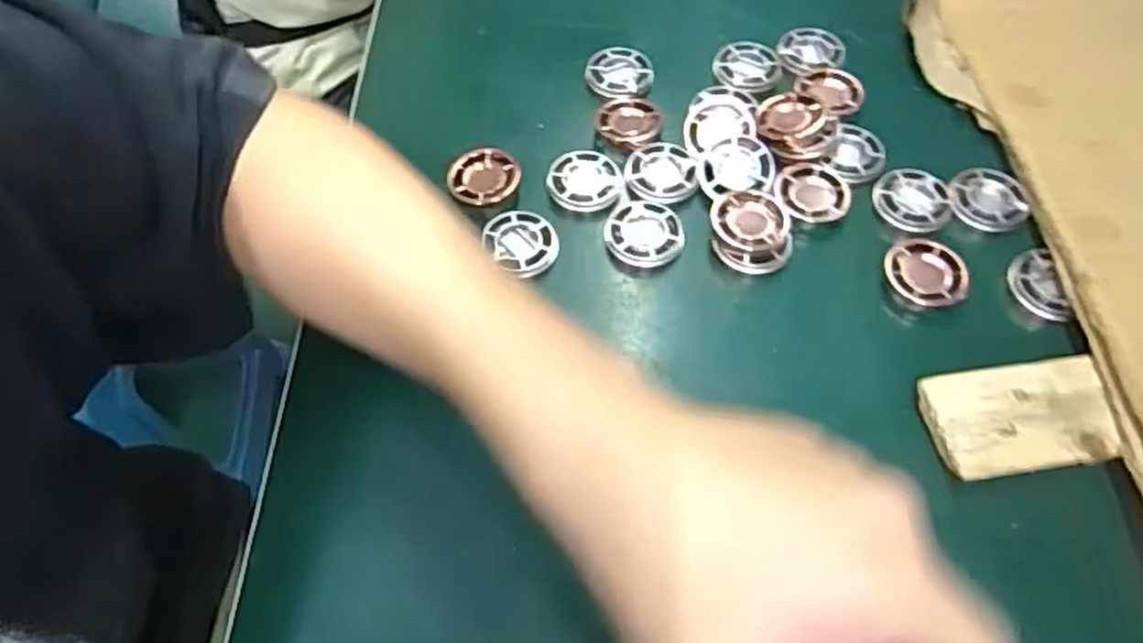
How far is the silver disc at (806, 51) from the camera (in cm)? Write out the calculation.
Opposite edges: (775, 51), (846, 51)
Actual size: about 4.4 cm
Apparent size = 846 - 775 = 71 px
Focal length: about 730 px
Distance from the camera = focal length * actual size / apparent size = 730 * 4.4 / 71 = 45.2 cm
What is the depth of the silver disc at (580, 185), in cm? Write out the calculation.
Opposite edges: (545, 181), (623, 181)
Actual size: about 4.3 cm
Apparent size = 623 - 545 = 78 px
Distance from the camera = focal length * actual size / apparent size = 730 * 4.3 / 78 = 40.2 cm
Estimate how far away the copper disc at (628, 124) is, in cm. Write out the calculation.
Opposite edges: (594, 124), (661, 124)
Actual size: about 3.9 cm
Apparent size = 661 - 594 = 67 px
Distance from the camera = focal length * actual size / apparent size = 730 * 3.9 / 67 = 42.5 cm
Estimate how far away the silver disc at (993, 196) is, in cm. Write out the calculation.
Opposite edges: (949, 200), (1028, 200)
Actual size: about 4.2 cm
Apparent size = 1028 - 949 = 79 px
Distance from the camera = focal length * actual size / apparent size = 730 * 4.2 / 79 = 38.8 cm
